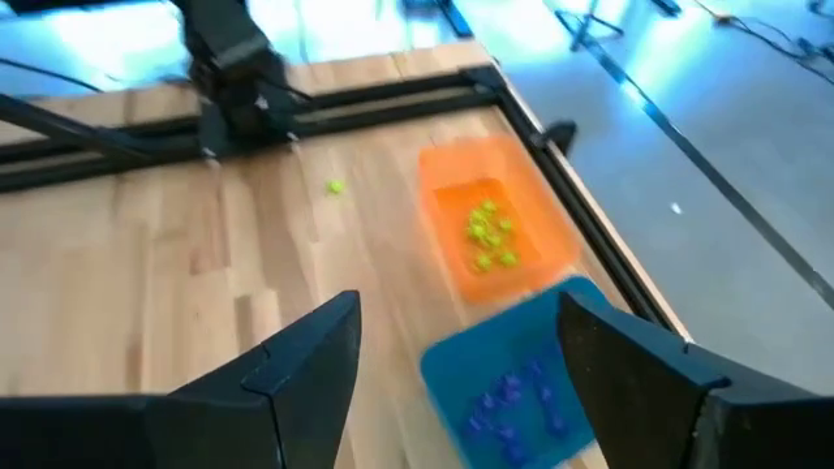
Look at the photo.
### How far the fingers are from the blue bin near [464, 364]?
[a] 53.4 centimetres
[b] 32.3 centimetres
b

